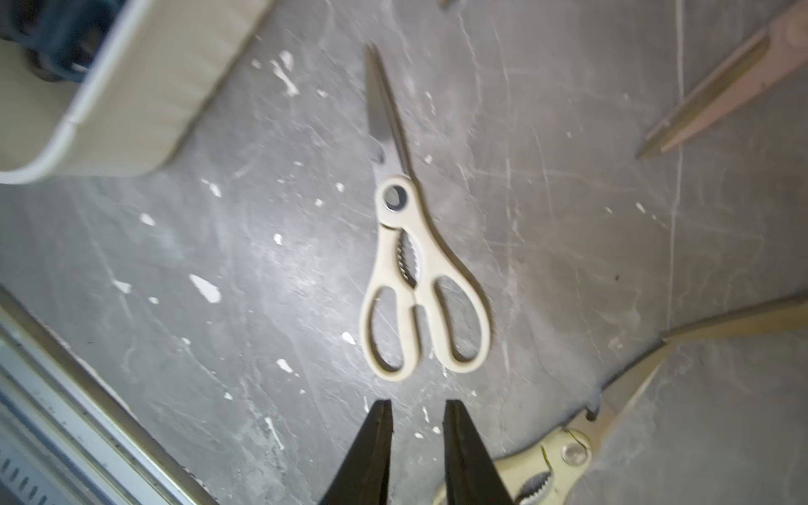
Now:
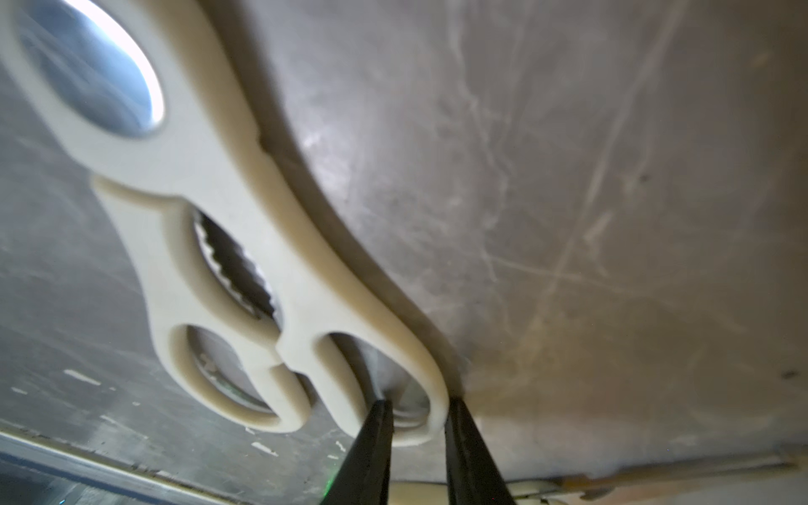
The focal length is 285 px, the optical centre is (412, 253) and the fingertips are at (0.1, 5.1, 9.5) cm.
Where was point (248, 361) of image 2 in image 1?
[401, 305]
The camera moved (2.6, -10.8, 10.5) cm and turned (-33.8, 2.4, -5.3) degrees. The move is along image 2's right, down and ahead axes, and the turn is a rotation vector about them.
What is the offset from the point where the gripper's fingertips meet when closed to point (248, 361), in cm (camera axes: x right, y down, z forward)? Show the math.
Same point in image 1: (401, 305)
Lens distortion: small
Corrected for the turn = (401, 305) rotated by (33.8, -2.4, 5.3) degrees = (391, 127)
Disparity in y = 127 − 361 = -234 px
Pixels from centre = 127 − 253 = -126 px
Depth = (focal length × move down − pixels from centre × move ahead) / disparity = (285 × (-10.8) − (-126) × 10.5) / (-234) = (-3078 − (-1323)) / (-234) = -1755 / (-234) = 7.5 cm
Right of the camera ≈ -4.4 cm
Down from the camera ≈ 2.7 cm
Offset = (right, down, depth) − fingertips = (-4.4, 2.7, 7.5) − (0.1, 5.1, 9.5) = (-4.5, -2.4, -2.0) cm
Between the fingers? no
